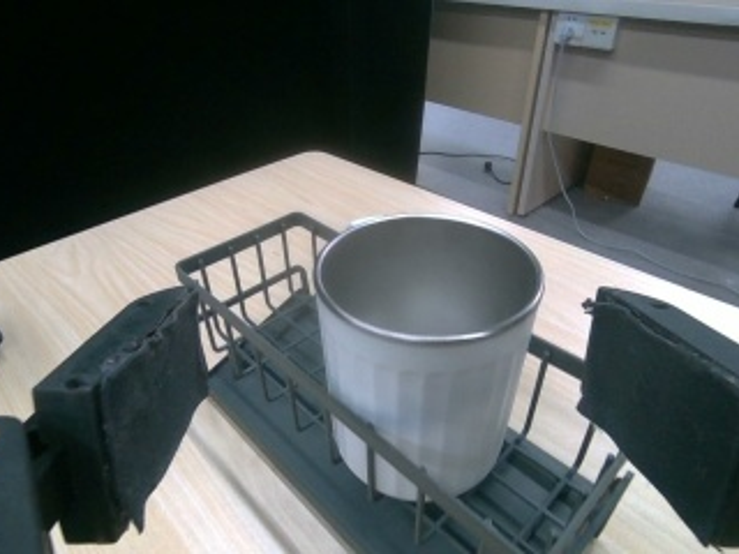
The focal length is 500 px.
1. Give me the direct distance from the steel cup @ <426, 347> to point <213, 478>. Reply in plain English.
Around 18.9 cm.
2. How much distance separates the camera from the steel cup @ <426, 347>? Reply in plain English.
16.1 cm from the camera.
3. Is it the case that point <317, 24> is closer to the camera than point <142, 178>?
No
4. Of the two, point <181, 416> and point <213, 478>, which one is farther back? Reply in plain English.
Point <213, 478> is more distant.
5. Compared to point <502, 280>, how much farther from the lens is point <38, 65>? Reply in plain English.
Roughly 53.4 cm farther from the camera.
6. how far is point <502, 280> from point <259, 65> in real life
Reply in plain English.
It comes to 101.4 cm.
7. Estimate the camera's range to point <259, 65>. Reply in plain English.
That's 107.4 cm.
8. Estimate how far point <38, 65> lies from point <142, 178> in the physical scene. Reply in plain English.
Looks like 25.8 cm.
